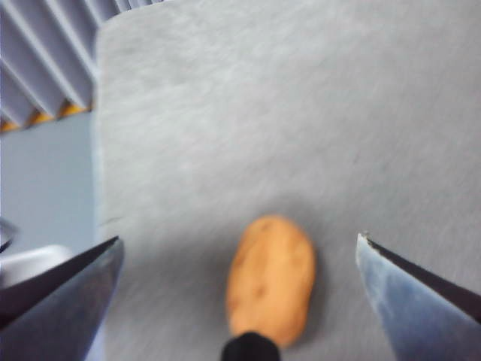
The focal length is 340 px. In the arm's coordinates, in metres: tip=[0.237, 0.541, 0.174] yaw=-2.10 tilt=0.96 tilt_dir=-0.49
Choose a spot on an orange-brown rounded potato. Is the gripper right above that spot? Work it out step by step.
Orange-brown rounded potato: pixel (273, 268)
Going straight down, the gripper lands at: (254, 313)
Error right in the picture ≈ 0.014 m
Error up in the picture ≈ 0.028 m
Picture right, in the arm's axes = (cos(yaw), sin(yaw)) = (cos(-2.10), sin(-2.10)) = (-0.505, -0.863)
Picture up, in the arm's axes = (-sin(yaw), cos(yaw)) = (0.863, -0.505)
Move = error right · picture right + error up · picture up = 0.014 · (-0.505, -0.863) + 0.028 · (0.863, -0.505) = (0.017, -0.026) m
Goal = tip + move = (0.237, 0.541) + (0.017, -0.026) = (0.254, 0.515) m
Length of the move = √(0.017² + (-0.026)²) = 0.031 m
Lined up (within 0.02 m)? 0.031 ≥ 0.02, so no
